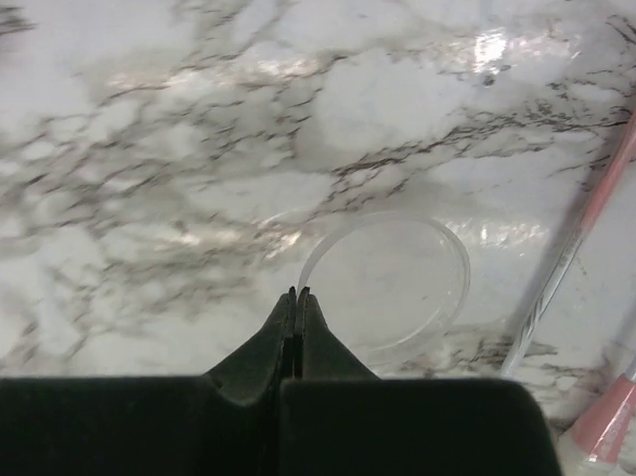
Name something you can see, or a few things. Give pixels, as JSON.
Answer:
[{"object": "clear round lid", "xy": [390, 278]}]

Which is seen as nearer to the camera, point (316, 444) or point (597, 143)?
point (316, 444)

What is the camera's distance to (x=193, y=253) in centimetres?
23.3

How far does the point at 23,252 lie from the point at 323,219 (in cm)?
18.4

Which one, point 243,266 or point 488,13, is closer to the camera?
point 488,13

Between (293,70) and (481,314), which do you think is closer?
(293,70)

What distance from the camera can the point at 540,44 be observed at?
0.17 m

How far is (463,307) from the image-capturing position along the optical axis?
219mm

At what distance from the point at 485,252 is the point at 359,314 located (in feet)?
0.24

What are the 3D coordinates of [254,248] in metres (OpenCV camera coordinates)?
(-0.034, 0.006, 0.226)

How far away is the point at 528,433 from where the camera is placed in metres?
0.03

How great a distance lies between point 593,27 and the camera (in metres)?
0.17

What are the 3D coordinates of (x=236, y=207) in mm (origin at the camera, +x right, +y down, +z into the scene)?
(-42, -16, 220)

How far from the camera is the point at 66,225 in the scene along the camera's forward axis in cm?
24.0

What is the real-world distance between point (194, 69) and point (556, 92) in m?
0.16

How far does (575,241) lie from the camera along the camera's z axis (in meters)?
0.19

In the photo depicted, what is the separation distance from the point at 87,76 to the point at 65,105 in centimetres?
2.0

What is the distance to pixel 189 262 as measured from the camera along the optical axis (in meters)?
0.24
